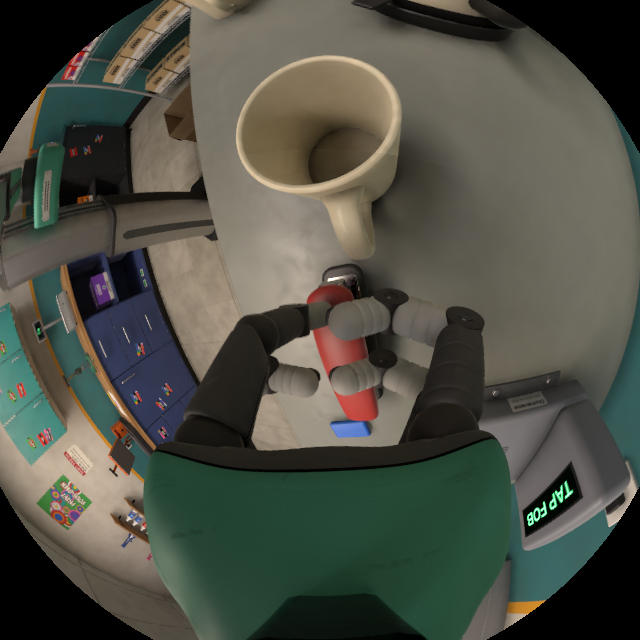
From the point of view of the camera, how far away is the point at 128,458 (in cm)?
113.2

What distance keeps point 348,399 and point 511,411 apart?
17.9cm

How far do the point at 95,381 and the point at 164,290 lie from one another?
1196 millimetres

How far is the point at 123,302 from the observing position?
1.233 meters

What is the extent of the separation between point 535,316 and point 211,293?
1.611 meters

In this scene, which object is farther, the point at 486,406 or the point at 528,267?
the point at 486,406

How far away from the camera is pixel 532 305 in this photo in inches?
5.31

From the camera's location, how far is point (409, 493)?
23 mm

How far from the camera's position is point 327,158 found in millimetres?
143

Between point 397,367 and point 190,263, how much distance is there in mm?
1663

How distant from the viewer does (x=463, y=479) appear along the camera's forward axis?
23mm

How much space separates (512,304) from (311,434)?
30.8cm

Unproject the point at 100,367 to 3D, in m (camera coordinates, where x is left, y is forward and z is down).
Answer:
(1.599, 0.975, 0.346)

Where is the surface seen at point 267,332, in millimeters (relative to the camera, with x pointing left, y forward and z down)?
(20, 80, 5)

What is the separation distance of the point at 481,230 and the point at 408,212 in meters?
0.065

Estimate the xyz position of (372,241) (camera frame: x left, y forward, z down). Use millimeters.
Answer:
(-32, 125, -48)

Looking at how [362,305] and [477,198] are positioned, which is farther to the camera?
[477,198]

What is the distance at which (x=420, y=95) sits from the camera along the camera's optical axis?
97mm

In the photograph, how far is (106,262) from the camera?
1096mm

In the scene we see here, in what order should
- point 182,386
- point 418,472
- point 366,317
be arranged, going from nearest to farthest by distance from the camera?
point 418,472
point 366,317
point 182,386

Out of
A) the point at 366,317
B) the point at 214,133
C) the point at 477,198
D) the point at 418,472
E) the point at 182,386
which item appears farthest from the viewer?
the point at 182,386

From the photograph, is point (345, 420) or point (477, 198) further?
point (345, 420)

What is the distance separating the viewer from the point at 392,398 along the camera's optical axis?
22.5cm
